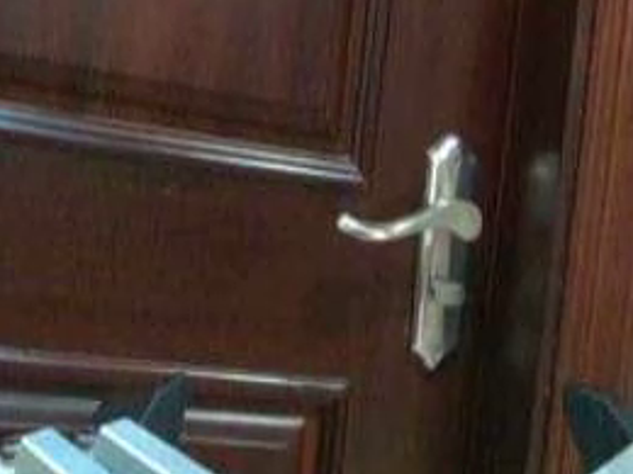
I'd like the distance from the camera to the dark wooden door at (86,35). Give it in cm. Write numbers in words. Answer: fifty-nine centimetres
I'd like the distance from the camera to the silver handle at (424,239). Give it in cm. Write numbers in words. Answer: sixty-five centimetres
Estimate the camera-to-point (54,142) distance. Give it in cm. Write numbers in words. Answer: fifty-nine centimetres
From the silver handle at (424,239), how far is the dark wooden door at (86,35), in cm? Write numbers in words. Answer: twenty-nine centimetres
